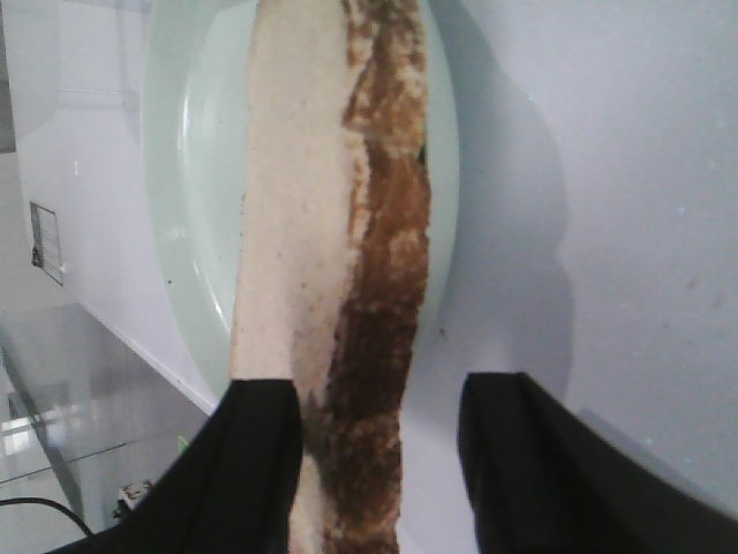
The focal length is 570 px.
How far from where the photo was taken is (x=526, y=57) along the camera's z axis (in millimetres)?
129

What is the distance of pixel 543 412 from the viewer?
9.3 centimetres

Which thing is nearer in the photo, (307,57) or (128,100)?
(307,57)

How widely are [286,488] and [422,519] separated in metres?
0.090

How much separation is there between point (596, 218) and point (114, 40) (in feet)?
1.041

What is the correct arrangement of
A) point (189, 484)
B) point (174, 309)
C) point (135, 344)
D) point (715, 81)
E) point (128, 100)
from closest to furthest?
point (189, 484), point (715, 81), point (174, 309), point (128, 100), point (135, 344)

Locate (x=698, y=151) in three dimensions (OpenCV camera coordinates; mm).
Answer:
(61, -20, 104)

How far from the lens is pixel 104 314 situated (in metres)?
0.447

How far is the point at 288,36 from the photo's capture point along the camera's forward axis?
13.2 centimetres

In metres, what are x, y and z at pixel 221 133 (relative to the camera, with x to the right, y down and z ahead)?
(-0.058, -0.053, 0.231)

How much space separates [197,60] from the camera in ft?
0.785

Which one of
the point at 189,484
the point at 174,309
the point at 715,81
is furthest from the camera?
the point at 174,309

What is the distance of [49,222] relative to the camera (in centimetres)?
55.5

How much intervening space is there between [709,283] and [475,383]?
46mm

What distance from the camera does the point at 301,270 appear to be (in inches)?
4.98

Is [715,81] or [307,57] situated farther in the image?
[307,57]

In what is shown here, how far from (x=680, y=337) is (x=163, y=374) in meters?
0.312

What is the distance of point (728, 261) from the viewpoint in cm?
10.2

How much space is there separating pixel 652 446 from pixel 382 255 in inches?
2.66

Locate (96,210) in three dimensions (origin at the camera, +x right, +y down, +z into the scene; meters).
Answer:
(-0.198, -0.039, 0.421)

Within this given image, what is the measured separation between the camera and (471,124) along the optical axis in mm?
143

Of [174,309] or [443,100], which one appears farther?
[174,309]

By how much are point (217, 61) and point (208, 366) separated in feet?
0.408
